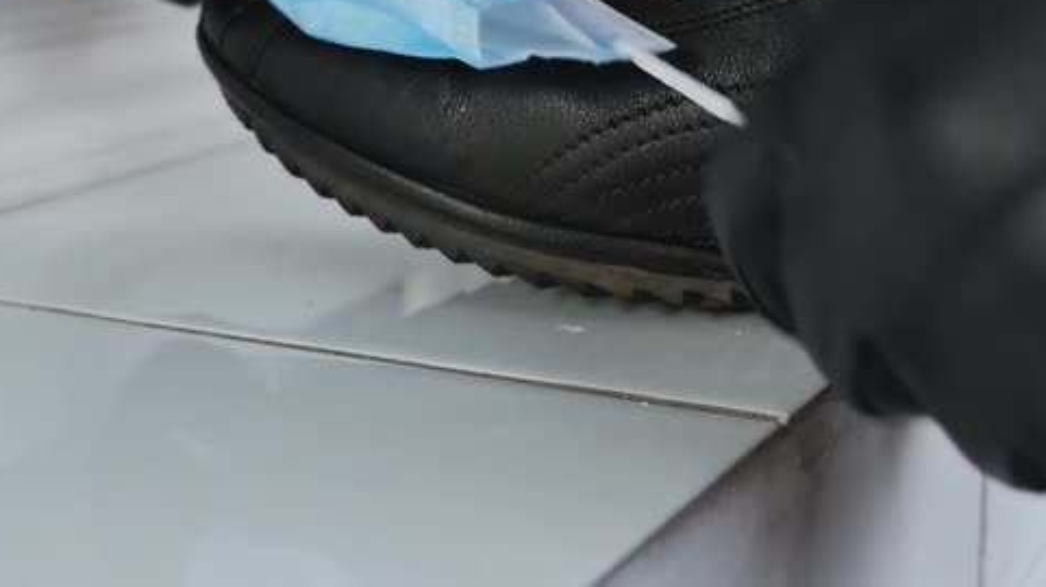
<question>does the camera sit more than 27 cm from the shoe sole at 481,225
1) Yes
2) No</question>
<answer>1) Yes</answer>
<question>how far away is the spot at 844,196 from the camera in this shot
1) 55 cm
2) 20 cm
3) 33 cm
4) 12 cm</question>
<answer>3) 33 cm</answer>
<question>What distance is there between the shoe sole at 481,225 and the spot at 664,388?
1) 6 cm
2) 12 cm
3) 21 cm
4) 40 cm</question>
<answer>1) 6 cm</answer>
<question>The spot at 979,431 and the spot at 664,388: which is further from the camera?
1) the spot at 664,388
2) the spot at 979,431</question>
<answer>1) the spot at 664,388</answer>
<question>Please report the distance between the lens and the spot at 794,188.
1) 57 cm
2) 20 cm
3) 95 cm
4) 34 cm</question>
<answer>4) 34 cm</answer>
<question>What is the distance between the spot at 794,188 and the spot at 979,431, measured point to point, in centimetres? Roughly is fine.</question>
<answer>5 cm.</answer>
